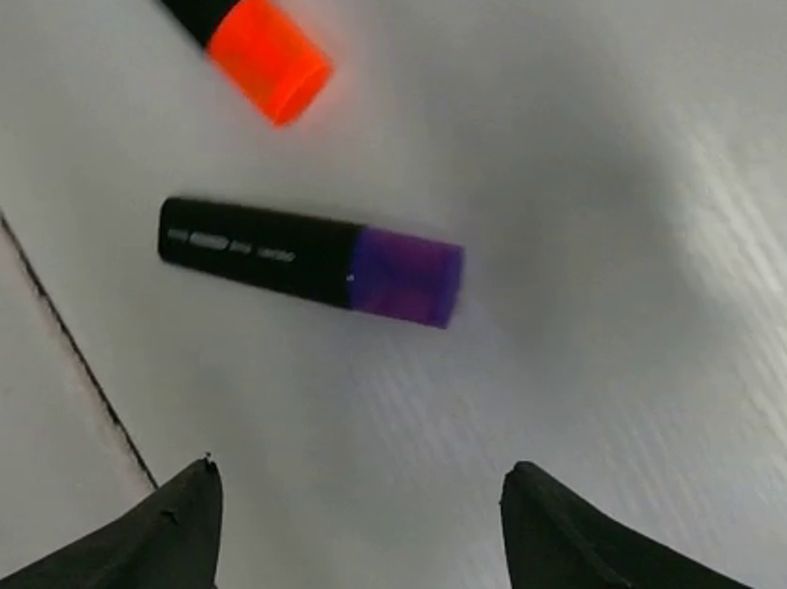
**Question:** Does the width of the purple-ended black highlighter near (x=337, y=264) exceed 1 centimeter? Return JSON.
**Answer:** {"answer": true}

**Question:** Find the distance between the purple-ended black highlighter near (x=337, y=264) and the camera. Report lengths in centimetres. Return JSON.
**Answer:** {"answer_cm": 23.0}

**Question:** Not the pixel distance, the real one: how far is the purple-ended black highlighter near (x=337, y=264) from the orange highlighter near (x=258, y=47)? Report lengths in centimetres. Return JSON.
**Answer:** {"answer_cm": 6.9}

**Question:** Range to the orange highlighter near (x=258, y=47)? Report lengths in centimetres. Return JSON.
**Answer:** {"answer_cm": 22.3}

